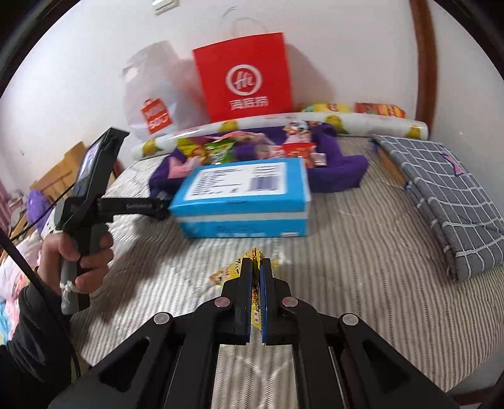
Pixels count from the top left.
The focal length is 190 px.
In terms of distance from the viewer, the red paper bag at (x=244, y=73) is, compared with the blue tissue pack, farther.
The vertical direction in the picture that takes the blue tissue pack to the red paper bag at (x=244, y=73) is up.
